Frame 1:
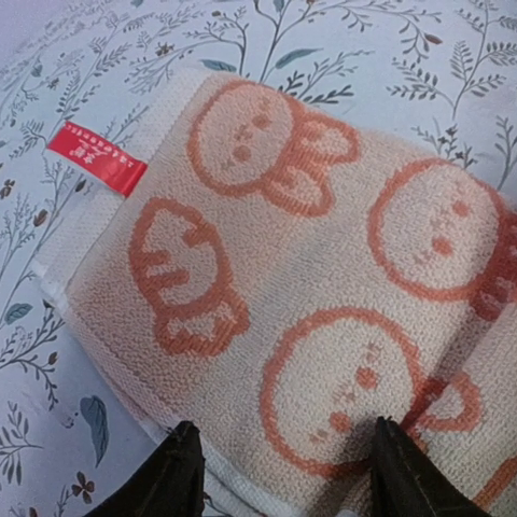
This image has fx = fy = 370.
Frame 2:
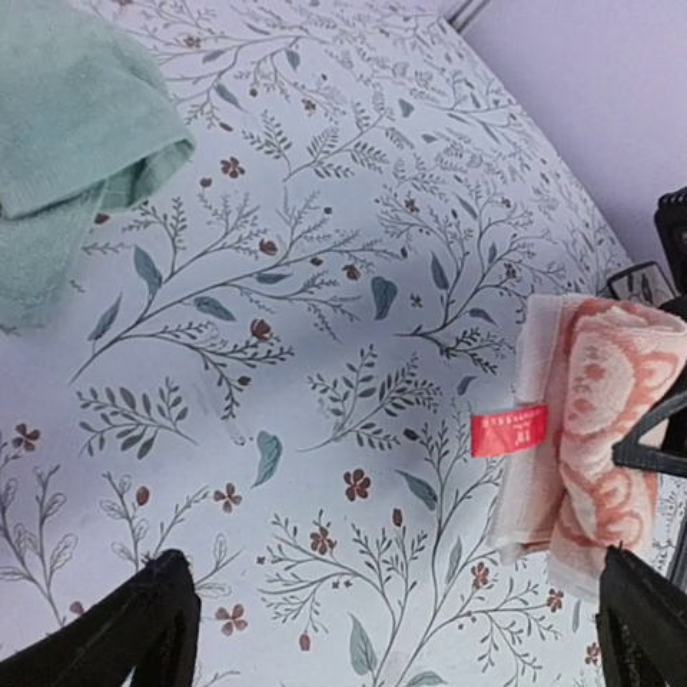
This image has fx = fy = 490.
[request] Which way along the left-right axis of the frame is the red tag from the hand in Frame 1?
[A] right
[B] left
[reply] B
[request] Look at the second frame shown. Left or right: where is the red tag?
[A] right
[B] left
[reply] A
